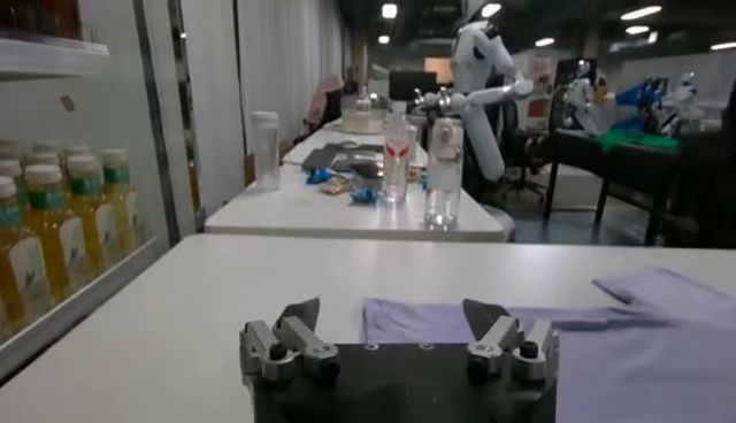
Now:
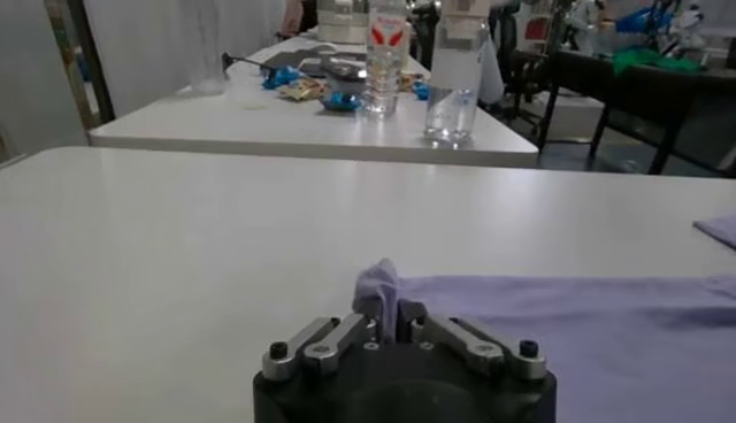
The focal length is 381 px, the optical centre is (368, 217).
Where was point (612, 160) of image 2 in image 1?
[616, 225]
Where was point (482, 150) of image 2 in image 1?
[465, 230]
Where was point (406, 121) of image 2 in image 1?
[412, 209]
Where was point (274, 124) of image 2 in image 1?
[319, 214]
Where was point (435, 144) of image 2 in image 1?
[431, 227]
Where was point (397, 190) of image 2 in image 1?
[404, 259]
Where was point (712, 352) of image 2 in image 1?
[563, 341]
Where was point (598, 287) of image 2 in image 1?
[514, 312]
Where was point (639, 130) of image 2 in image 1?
[637, 198]
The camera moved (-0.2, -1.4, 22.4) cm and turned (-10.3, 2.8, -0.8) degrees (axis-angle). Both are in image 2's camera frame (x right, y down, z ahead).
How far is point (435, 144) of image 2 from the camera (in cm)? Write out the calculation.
Same point in image 1: (431, 227)
Lens distortion: small
Corrected for the turn = (431, 227) rotated by (10.3, -2.8, 0.8) degrees = (413, 159)
Disparity in x = 413 - 435 = -22 px
Pixels from centre = 413 - 368 = 45 px
Depth = (focal length * move right - pixels from centre * move ahead) / disparity = (381 * (-0.2) - 45 * 22.4) / (-22) = (-76.2 - 1008) / (-22) = -1084.2 / (-22) = 49.3 cm
